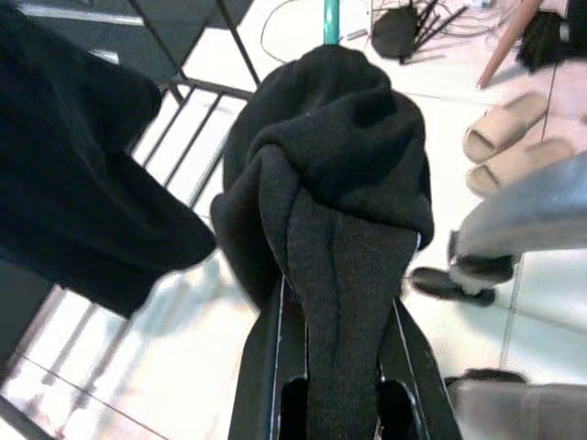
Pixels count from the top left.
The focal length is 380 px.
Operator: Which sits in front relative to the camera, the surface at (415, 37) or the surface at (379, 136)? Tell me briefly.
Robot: I'd say the surface at (379, 136).
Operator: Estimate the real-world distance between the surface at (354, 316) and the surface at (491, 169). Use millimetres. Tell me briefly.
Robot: My estimate is 1057 mm.
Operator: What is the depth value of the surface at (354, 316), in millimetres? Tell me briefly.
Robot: Roughly 73 mm.
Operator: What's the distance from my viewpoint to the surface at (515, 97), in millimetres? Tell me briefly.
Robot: Its depth is about 1083 mm.
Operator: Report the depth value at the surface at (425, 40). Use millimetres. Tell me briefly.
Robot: The depth is 1168 mm.
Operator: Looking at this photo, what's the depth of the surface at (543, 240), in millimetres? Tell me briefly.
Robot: It's roughly 420 mm from the lens.
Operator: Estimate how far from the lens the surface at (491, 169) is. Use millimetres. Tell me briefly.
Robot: Its depth is about 991 mm.
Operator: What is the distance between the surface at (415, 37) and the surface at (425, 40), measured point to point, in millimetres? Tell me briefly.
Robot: 33 mm or so.
